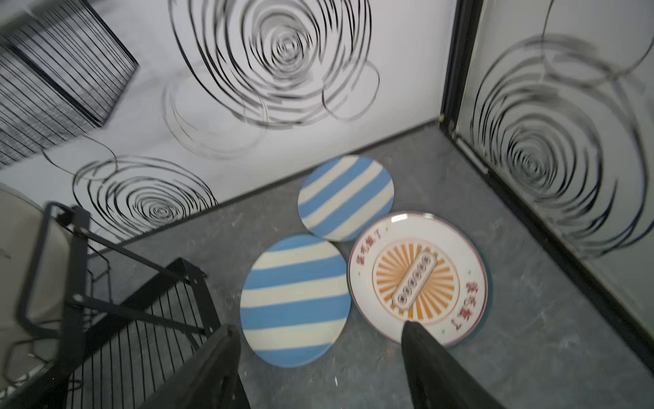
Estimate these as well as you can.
Query: For my depth test, please say which of the spot at (353, 160) and the spot at (532, 27) is the farther object.
Result: spot at (353, 160)
Query: Work out whether the spot at (346, 195) or the spot at (574, 116) is the more distant one.
Result: spot at (346, 195)
Query: Verify: the spot at (55, 60) has smaller depth from the camera than the spot at (356, 128). True or false?
Result: True
Query: distance camera the spot at (350, 44)
I need it in centimeters. Leave out the unit.
Result: 41.8
Query: How far would I have to move to get from the spot at (532, 27) to the spot at (574, 116) in a straight line (centimeters)? Leave out the unit.
Result: 12.8
